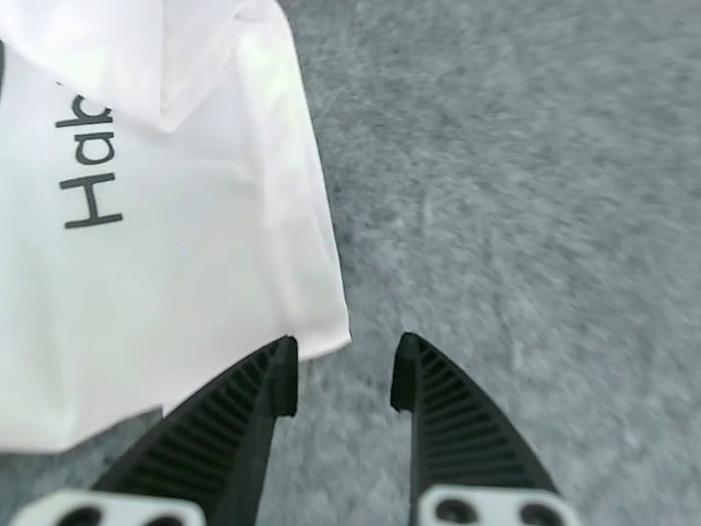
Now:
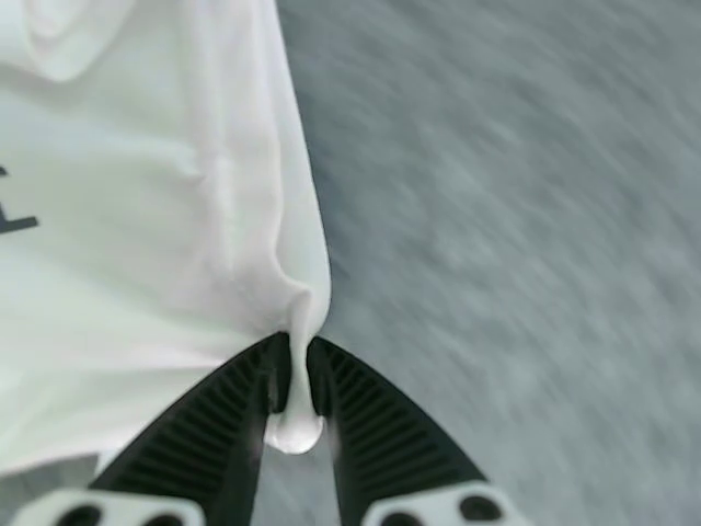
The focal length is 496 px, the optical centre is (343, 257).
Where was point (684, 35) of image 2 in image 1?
[680, 243]
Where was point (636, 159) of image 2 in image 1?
[653, 320]
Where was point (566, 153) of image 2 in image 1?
[605, 309]
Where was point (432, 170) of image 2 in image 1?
[513, 306]
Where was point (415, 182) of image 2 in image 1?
[501, 312]
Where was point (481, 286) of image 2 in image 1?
[545, 399]
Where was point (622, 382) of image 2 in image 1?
[649, 495]
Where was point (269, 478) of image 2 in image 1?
out of view
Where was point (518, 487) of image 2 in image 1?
out of view
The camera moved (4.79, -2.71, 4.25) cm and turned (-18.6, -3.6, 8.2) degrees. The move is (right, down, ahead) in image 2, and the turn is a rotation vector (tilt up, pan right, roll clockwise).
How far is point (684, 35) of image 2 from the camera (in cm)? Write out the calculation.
Same point in image 1: (680, 243)
Lens distortion: small
Corrected for the turn = (680, 243) rotated by (18.6, 3.6, -8.2) degrees = (741, 11)
Parallax in x = 741 - 684 = 57 px
Pixels from centre = 741 - 343 = 398 px
Depth = (focal length * move right - pixels from centre * move ahead) / parallax = (496 * 4.79 - 398 * 4.25) / 57 = (2375.84 - 1691.5) / 57 = 684.34 / 57 = 12.0 cm
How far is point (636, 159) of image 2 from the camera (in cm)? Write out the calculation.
Same point in image 1: (653, 320)
Lens distortion: small
Corrected for the turn = (653, 320) rotated by (18.6, 3.6, -8.2) degrees = (702, 106)
Parallax in x = 702 - 636 = 66 px
Pixels from centre = 702 - 343 = 359 px
Depth = (focal length * move right - pixels from centre * move ahead) / parallax = (496 * 4.79 - 359 * 4.25) / 66 = (2375.84 - 1525.75) / 66 = 850.09 / 66 = 12.9 cm
